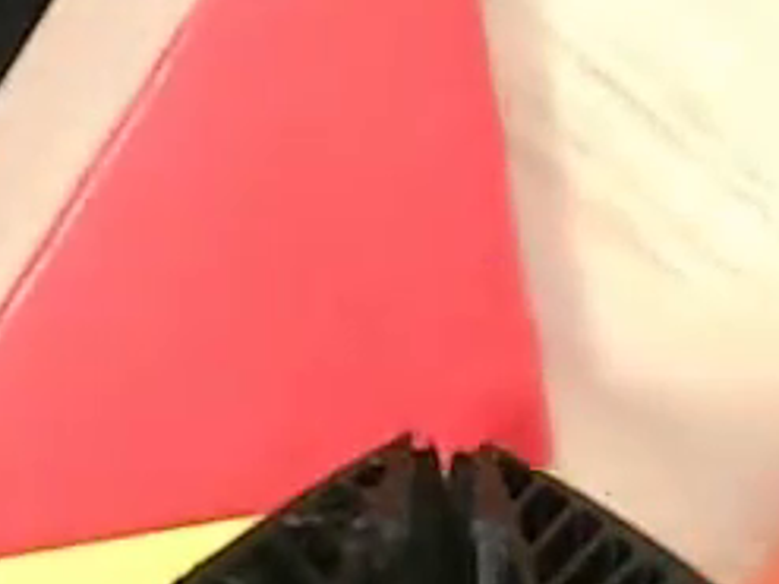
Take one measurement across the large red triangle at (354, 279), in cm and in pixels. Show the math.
Physical size ≈ 4.5 cm
Edge pixels: (121, 128), (540, 399)
Size in pixels = √((540 − 121)² + (399 − 128)²) = 499 px
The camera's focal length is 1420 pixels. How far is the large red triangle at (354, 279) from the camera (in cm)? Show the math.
Depth = focal length × physical size / size in pixels = 1420 × 4.5 / 499 = 12.8 cm
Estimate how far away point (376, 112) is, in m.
0.126
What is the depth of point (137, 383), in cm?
13.0
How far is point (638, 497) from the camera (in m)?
0.139
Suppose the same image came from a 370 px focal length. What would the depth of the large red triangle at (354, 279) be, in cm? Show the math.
Depth = focal length × physical size / size in pixels = 370 × 4.5 / 499 = 3.3 cm
